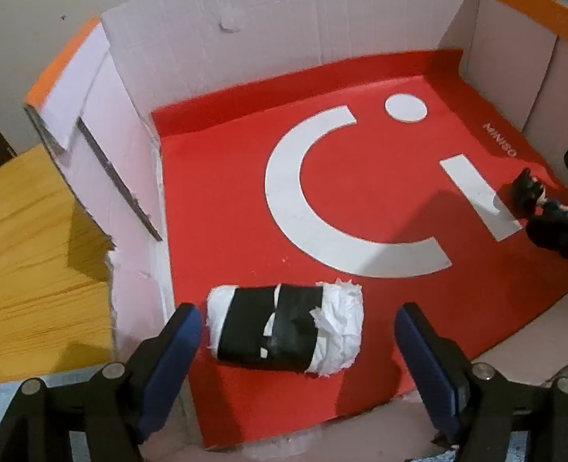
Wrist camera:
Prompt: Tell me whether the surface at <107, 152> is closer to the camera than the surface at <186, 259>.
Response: yes

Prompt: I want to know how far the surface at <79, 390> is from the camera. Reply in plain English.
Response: The image puts the surface at <79, 390> at a depth of 2.6 inches.

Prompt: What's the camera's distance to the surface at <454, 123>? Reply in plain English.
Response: From the look of it, the surface at <454, 123> is 7.8 inches from the camera.

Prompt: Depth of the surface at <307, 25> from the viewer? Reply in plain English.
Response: The depth at the surface at <307, 25> is 7.0 inches.

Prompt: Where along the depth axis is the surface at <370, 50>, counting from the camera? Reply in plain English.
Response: The distance between the lens and the surface at <370, 50> is 8.0 inches.

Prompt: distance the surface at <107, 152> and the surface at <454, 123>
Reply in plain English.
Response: distance from the surface at <107, 152> to the surface at <454, 123> is roughly 8.6 inches

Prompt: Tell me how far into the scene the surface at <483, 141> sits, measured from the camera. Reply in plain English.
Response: The depth of the surface at <483, 141> is 7.3 inches.

